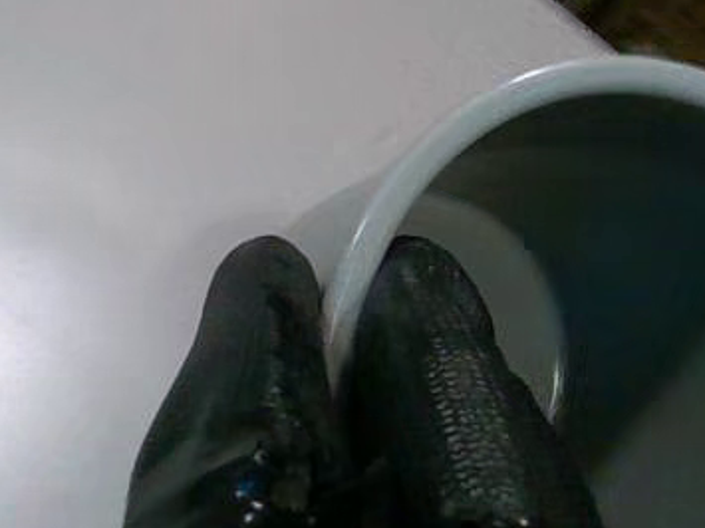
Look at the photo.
Find the distance between the surface at (221, 112) and the camera. I need it in mm.
307 mm.

The surface at (116, 167) or the surface at (340, 261), which one's closer?
The surface at (340, 261).

Work out whether the surface at (18, 318) or the surface at (388, 72) is the more distant one.
The surface at (388, 72).

What's the distance from my viewpoint to the surface at (592, 525) in mm?
66 mm.

If you measured straight from the surface at (420, 306) to the surface at (340, 261) with a ruler, what would you get in mm?
11 mm.

How far is the surface at (420, 306) from where the picture was taken in mm?
75 mm.

